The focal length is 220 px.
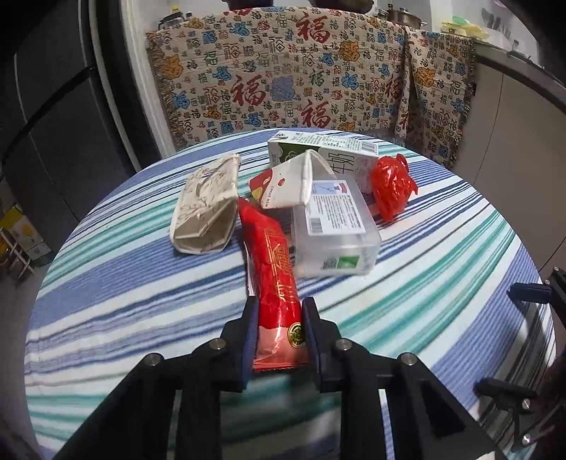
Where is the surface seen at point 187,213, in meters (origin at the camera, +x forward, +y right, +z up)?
(0.156, -0.071, 0.025)

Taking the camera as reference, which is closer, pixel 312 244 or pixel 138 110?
pixel 312 244

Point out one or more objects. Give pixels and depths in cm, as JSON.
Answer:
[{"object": "flattened paper cup", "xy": [293, 184], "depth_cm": 14.8}, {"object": "milk carton", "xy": [328, 151], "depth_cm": 19.2}, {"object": "crumpled red plastic bag", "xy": [391, 186], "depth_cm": 17.0}, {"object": "long red snack wrapper", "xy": [274, 276], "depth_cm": 12.7}, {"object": "beige paper bag", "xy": [207, 209], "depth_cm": 15.0}, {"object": "patterned cloth", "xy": [283, 78], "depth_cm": 55.6}]

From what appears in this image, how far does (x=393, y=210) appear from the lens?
17.2cm

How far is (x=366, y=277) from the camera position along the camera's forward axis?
149 mm

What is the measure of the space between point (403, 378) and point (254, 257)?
0.366ft

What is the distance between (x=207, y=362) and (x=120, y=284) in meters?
0.139

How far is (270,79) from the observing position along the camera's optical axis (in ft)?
1.813

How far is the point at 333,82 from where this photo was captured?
592 mm

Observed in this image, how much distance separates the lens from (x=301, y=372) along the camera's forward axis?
10.9 centimetres

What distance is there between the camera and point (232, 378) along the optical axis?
2.53 inches

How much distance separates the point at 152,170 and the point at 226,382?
33.7cm

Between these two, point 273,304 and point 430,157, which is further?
point 430,157

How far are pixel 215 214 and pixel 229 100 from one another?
24.95 inches

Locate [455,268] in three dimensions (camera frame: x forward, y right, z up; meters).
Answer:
(0.144, 0.152, -0.019)

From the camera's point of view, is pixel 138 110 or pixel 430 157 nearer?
pixel 138 110

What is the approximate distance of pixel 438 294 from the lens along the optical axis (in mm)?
132

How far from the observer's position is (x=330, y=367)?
0.069 metres
